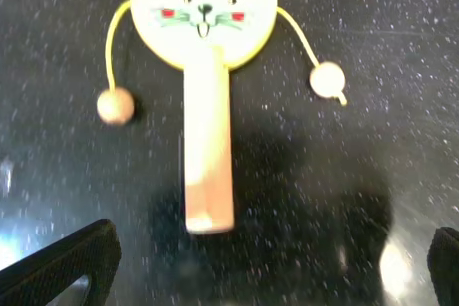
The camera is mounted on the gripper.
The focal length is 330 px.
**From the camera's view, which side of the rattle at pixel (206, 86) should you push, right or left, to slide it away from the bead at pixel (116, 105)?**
Left

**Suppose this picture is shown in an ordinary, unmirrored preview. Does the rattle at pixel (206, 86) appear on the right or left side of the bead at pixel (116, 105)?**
Right

